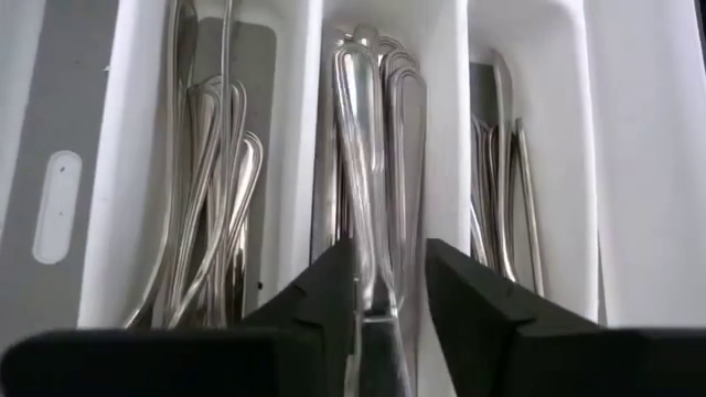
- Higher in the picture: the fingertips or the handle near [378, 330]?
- In the picture, the fingertips appear higher than the handle near [378, 330].
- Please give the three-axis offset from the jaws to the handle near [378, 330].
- Looks like 0.001 metres left, 0.043 metres down and 0.018 metres forward.
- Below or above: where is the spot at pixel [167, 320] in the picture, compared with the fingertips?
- In the picture, the spot at pixel [167, 320] is below the fingertips.
